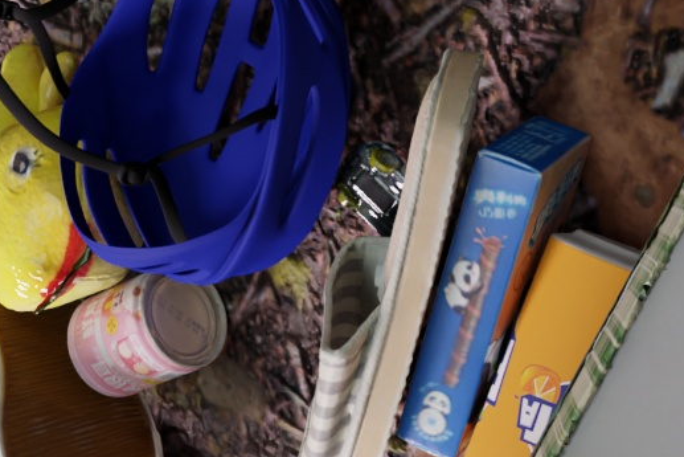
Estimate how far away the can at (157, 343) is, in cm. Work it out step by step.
Edge pixels: (67, 335), (227, 335)
Real size ≈ 9.8 cm
Size in pixels = 227 - 67 = 160 px
Focal length ≈ 1210 px
Distance = focal length × real size / size in pixels = 1210 × 9.8 / 160 = 74.1 cm
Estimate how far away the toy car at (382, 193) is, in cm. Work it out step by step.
Edge pixels: (343, 160), (455, 206)
Real size ≈ 6.4 cm
Size in pixels = √((455 - 343)² + (206 - 160)²) = 121 px
Distance = focal length × real size / size in pixels = 1210 × 6.4 / 121 = 64.0 cm
